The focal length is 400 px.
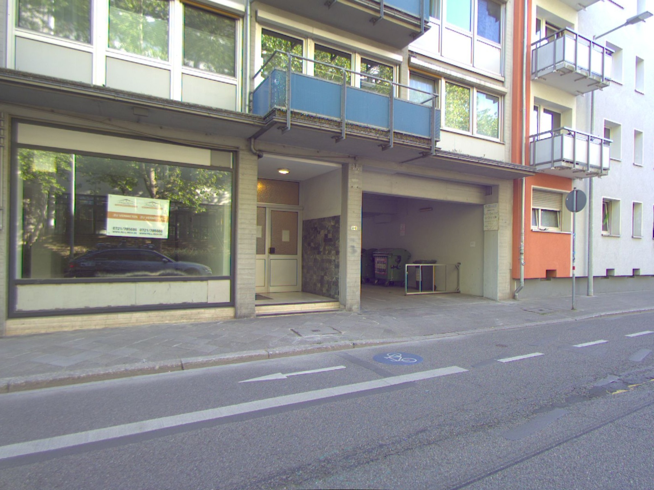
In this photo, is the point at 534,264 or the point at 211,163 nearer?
the point at 211,163

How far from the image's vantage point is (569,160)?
1142 centimetres

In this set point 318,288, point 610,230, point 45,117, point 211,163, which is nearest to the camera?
point 45,117

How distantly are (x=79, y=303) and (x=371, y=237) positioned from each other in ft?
41.4

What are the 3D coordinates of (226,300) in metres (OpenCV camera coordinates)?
(-2.04, 1.10, 8.30)

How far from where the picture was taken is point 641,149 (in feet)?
51.3

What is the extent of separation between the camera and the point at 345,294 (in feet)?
30.9

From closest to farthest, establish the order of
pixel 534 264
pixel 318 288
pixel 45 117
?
pixel 45 117 < pixel 318 288 < pixel 534 264

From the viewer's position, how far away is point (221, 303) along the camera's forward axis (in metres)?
8.20

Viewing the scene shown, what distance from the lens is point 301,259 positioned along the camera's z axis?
1149 centimetres

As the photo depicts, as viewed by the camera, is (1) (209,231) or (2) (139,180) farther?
(2) (139,180)

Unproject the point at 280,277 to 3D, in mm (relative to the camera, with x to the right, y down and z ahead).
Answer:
(-1304, 889, 11338)

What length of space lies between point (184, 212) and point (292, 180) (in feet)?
13.2

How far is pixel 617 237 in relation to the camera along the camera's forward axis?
14.8m

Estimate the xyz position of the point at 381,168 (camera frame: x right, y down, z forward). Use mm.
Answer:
(1424, -1916, 10390)

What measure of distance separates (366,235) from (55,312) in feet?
43.4

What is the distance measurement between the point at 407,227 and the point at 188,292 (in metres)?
9.95

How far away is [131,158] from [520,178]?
34.3 feet

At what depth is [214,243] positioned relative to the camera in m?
9.31

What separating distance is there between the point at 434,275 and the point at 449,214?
7.26 ft

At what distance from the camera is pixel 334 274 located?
9762 mm

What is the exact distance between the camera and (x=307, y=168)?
10292 millimetres

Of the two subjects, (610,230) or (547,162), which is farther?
(610,230)
